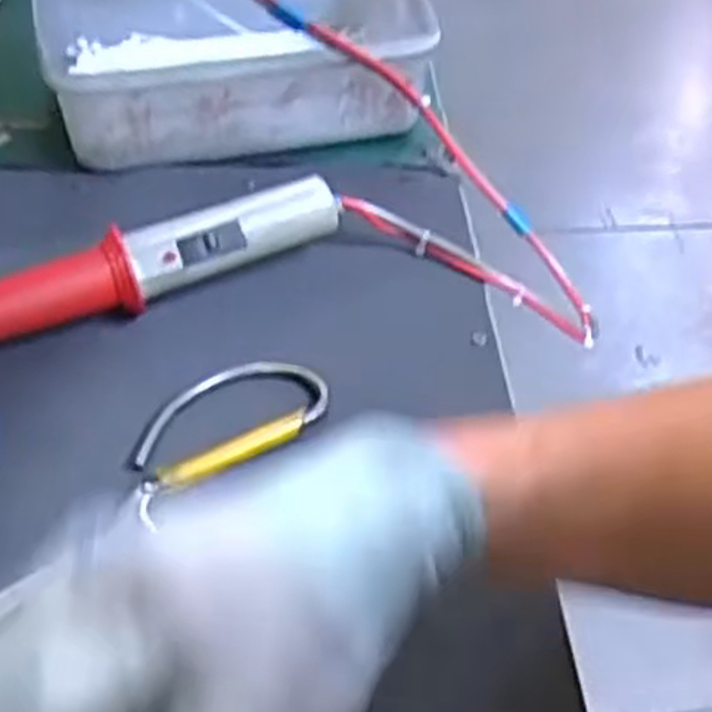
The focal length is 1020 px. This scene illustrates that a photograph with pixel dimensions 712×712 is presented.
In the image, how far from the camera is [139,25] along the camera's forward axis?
0.66 m

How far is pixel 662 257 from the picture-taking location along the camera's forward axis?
5.404 ft

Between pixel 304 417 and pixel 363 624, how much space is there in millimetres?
208

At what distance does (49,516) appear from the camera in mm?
421

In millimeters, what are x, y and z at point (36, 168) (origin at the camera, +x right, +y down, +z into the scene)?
(-180, -106, 576)

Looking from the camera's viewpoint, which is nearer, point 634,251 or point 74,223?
point 74,223

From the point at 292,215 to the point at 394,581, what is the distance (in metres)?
0.27

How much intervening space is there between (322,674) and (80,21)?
1.750ft

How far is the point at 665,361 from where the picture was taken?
4.844 ft

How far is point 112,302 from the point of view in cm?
48.0

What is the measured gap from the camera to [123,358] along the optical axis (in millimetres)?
482

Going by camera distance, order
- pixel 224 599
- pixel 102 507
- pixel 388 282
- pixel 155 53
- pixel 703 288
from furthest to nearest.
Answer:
pixel 703 288
pixel 155 53
pixel 388 282
pixel 102 507
pixel 224 599

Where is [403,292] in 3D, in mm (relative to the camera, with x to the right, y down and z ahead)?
(24, -32, 517)

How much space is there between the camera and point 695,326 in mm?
1533

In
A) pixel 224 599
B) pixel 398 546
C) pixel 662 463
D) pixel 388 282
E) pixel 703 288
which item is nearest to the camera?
pixel 224 599

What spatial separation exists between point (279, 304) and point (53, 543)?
6.25 inches

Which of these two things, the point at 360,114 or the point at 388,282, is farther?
the point at 360,114

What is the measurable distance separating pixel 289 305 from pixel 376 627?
27.8cm

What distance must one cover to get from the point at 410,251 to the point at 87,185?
0.18 metres

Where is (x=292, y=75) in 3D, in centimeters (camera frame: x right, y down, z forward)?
(-3.5, -15.5, 55.8)

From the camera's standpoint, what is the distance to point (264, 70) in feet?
1.80

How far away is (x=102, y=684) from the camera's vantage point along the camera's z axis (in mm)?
216

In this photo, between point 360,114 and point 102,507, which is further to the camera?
point 360,114
